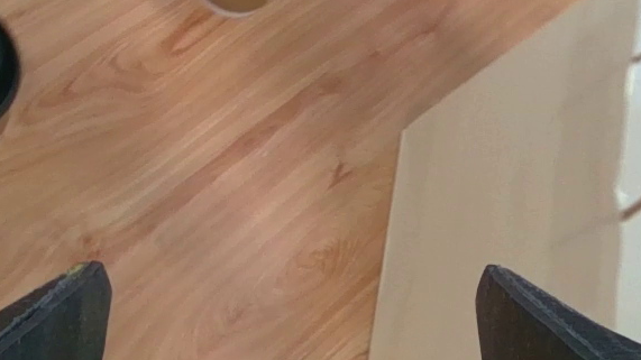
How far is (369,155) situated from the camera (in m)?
0.587

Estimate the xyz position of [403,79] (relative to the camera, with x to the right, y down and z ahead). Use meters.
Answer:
(0.069, -0.084, 0.615)

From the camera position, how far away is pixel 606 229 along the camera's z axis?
12.26 inches

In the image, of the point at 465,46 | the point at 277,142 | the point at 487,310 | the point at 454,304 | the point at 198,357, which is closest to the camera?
the point at 487,310

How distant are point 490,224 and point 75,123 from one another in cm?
29.9

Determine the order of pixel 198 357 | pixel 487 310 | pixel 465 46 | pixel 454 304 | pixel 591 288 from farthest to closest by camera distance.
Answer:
pixel 465 46, pixel 198 357, pixel 454 304, pixel 591 288, pixel 487 310

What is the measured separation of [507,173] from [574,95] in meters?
0.062

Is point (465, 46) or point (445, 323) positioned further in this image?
point (465, 46)

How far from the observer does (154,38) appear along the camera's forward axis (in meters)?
0.554

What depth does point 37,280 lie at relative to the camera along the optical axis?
484mm

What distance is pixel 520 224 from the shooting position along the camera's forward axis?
37.9cm

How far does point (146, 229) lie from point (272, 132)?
123mm

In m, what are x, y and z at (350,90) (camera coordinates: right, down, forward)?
(0.024, -0.073, 0.596)

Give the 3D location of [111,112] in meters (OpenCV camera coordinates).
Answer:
(-0.153, -0.049, 0.529)

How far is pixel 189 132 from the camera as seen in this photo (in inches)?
21.40

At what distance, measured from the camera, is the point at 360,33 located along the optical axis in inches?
24.10

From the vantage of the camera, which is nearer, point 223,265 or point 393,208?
point 223,265

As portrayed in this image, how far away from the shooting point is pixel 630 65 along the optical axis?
32.7cm

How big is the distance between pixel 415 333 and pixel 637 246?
7.65 inches

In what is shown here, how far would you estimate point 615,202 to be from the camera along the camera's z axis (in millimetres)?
310

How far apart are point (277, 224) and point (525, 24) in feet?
1.004

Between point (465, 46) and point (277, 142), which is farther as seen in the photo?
point (465, 46)

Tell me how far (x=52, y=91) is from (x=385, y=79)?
10.38 inches
